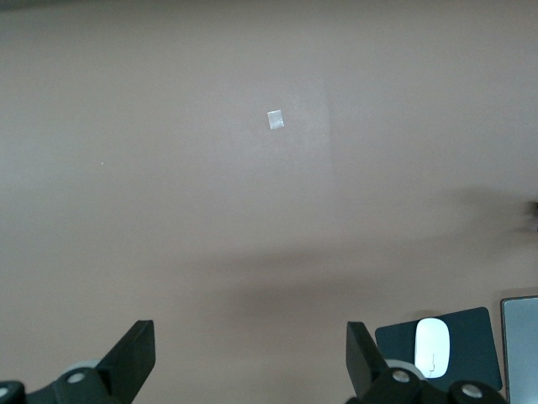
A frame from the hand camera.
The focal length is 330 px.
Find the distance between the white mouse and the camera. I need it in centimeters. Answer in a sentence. In camera coordinates, the white mouse has a depth of 57.0 cm.
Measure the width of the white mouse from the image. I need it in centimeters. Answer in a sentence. Edge to edge, the white mouse spans 5.9 cm.
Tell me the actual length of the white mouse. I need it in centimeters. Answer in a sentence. The physical length of the white mouse comes to roughly 10.4 cm.
